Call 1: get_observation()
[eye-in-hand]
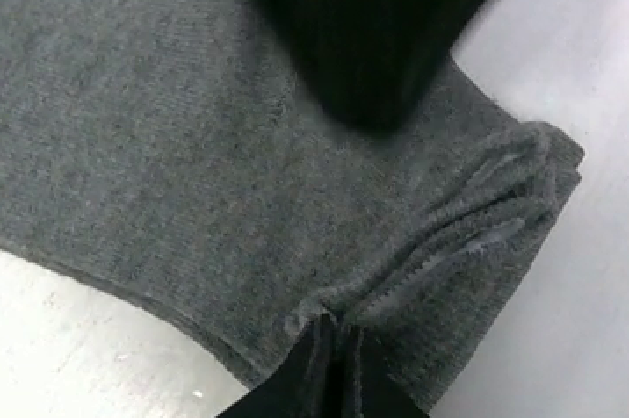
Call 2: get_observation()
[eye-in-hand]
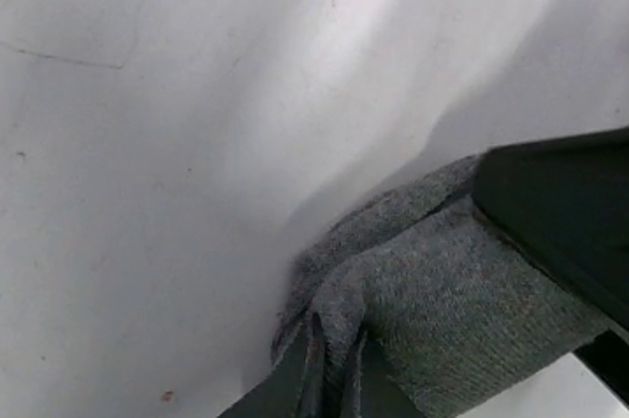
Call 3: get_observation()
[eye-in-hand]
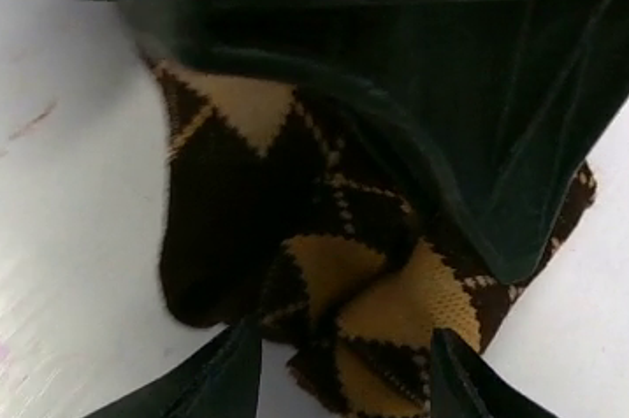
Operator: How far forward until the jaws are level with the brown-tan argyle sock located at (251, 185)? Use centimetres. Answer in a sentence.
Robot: The brown-tan argyle sock located at (251, 185) lies ahead of the gripper tips, along the gripper axis, by 4.2 centimetres.
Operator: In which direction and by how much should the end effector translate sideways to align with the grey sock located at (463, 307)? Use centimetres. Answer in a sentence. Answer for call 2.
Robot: The lateral offset of the grey sock located at (463, 307) from the gripper fingertips is 2.4 centimetres right.
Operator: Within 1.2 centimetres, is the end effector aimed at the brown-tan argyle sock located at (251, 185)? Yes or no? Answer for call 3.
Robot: no
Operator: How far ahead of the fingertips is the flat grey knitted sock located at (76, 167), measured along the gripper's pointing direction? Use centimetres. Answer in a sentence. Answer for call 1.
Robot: Along the tool axis, the flat grey knitted sock located at (76, 167) sits beyond the tool tip by 3.7 centimetres.
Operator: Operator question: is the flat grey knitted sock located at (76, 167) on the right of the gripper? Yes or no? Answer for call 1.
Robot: no
